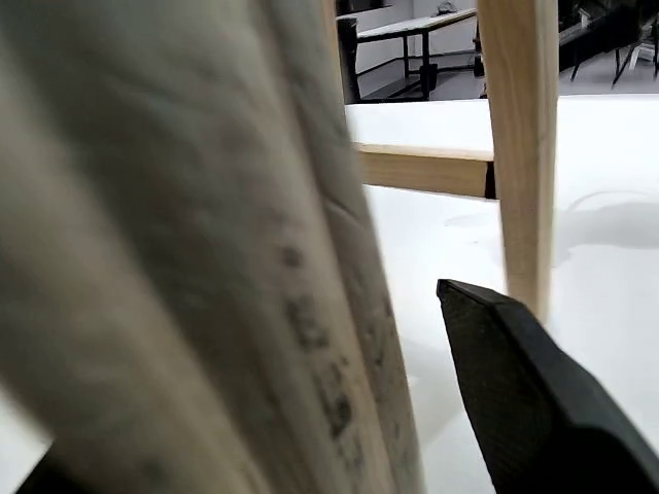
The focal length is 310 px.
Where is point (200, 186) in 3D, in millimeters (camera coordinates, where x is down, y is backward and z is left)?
(-10, -41, 18)

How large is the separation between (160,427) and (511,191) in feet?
0.468

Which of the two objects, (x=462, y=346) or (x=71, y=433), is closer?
(x=71, y=433)

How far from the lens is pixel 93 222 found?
1.46 inches

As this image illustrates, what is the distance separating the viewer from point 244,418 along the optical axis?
0.053m

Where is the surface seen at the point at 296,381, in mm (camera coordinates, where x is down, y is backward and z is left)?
(20, -55, 8)

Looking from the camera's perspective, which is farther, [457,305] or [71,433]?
[457,305]

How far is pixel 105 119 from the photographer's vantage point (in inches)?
1.37

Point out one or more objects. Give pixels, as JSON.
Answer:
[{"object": "crossbar", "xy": [422, 170]}]

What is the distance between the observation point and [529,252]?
142mm

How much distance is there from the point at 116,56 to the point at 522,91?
0.404 feet

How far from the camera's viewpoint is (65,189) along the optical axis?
3.5cm

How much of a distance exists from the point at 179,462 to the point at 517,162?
14.1 cm

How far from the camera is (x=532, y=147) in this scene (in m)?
0.118

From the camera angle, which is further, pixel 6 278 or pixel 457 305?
pixel 457 305

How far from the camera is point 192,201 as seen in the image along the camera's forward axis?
0.041 meters

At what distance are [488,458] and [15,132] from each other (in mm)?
96

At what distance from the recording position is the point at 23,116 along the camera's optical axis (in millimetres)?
32
